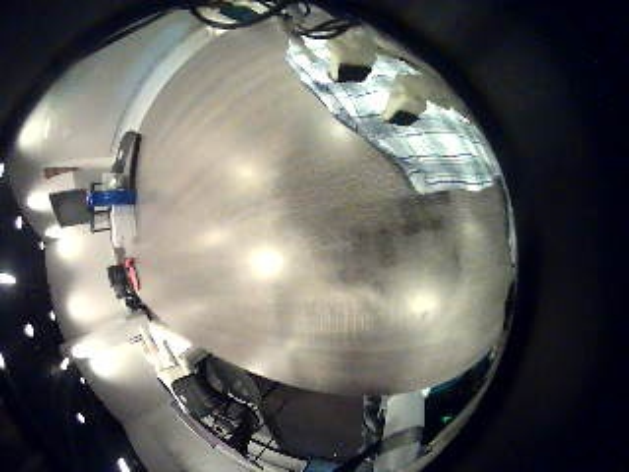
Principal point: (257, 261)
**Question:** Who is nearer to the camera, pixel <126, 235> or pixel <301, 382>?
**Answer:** pixel <301, 382>

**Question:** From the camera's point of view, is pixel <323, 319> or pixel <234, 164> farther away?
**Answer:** pixel <234, 164>

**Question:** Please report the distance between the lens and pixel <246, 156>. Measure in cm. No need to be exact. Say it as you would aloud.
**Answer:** eighteen centimetres

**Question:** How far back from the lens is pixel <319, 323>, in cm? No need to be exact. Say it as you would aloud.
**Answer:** seventeen centimetres

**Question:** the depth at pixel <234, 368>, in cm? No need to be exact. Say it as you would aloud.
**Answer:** ninety-one centimetres

